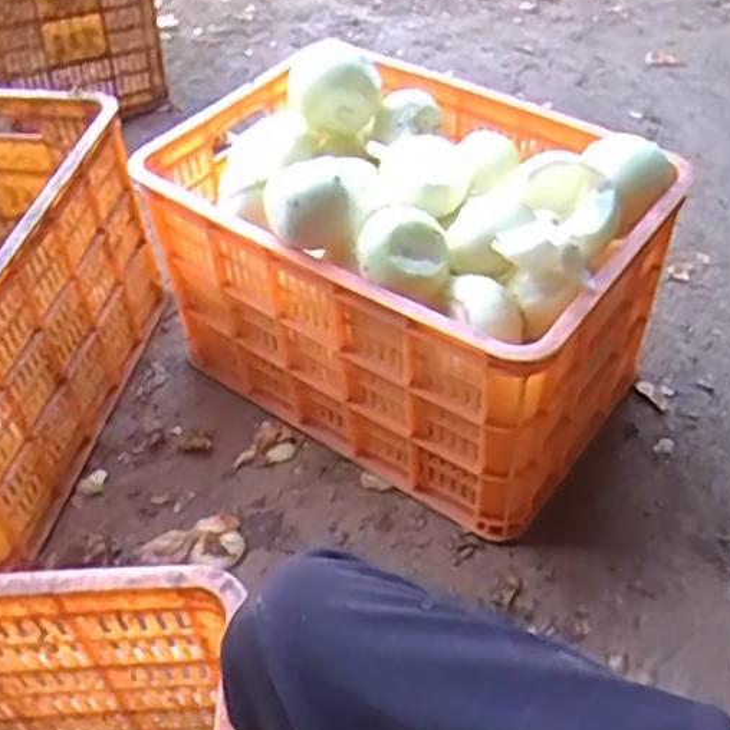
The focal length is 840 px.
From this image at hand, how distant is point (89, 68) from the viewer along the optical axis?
1.484 m

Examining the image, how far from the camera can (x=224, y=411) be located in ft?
3.484

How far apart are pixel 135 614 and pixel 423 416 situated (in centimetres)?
35.8

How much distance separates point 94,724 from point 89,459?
1.246 feet

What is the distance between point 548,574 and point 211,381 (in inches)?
19.28

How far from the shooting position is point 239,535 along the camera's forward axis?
0.933 m

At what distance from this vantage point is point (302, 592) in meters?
0.472

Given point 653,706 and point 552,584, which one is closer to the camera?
point 653,706

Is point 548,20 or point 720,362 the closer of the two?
point 720,362

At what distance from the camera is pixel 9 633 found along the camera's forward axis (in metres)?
0.599

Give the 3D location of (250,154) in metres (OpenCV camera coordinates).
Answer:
(-0.142, -0.261, 1.048)

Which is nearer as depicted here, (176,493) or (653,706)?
(653,706)

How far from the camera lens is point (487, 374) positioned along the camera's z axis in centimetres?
72.3

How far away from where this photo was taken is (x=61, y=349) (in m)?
0.945

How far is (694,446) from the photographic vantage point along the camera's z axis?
3.227ft

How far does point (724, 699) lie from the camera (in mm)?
801

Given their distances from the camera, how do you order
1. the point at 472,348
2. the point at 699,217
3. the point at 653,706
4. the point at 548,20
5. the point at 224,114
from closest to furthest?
the point at 653,706, the point at 472,348, the point at 224,114, the point at 699,217, the point at 548,20

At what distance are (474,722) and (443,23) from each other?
63.53 inches

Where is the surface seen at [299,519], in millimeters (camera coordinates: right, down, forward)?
(-74, 175, 953)

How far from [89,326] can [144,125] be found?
731 mm

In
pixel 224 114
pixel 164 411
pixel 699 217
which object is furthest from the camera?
pixel 699 217

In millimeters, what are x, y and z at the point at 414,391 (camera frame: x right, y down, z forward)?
(49, 26, 825)

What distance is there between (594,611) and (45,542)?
0.607 metres
